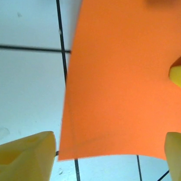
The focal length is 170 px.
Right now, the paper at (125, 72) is 10.7 cm from the gripper tips.
